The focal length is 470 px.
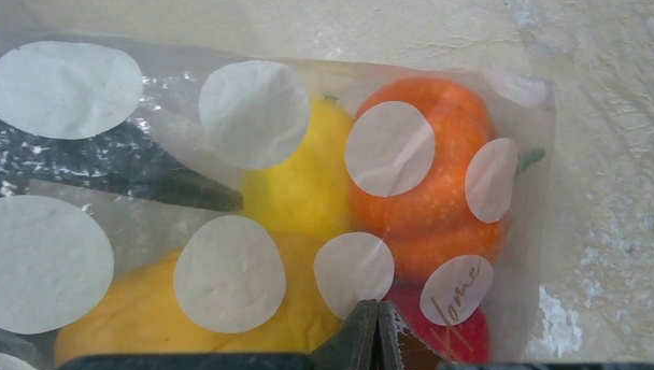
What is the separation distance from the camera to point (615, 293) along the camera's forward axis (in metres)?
0.198

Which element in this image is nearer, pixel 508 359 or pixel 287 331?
pixel 287 331

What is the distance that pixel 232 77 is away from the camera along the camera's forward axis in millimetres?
149

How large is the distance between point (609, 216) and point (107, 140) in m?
0.207

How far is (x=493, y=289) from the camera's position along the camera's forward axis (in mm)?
213

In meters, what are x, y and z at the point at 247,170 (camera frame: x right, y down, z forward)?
(-0.024, -0.004, 0.149)

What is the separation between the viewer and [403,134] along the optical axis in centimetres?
15.2

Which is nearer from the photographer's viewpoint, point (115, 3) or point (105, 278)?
point (105, 278)

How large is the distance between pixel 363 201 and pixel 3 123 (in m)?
0.103

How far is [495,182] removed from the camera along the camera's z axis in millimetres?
156

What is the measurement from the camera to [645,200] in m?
0.201

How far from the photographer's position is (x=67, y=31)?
307mm

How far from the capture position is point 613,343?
19.4cm

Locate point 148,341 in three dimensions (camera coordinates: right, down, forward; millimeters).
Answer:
(-49, 43, 134)

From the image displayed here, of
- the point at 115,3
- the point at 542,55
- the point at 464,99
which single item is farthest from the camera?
the point at 115,3

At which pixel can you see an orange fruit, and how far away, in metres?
(429,100), 0.158 metres

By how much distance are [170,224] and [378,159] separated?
0.066 metres

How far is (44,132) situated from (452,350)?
144 mm
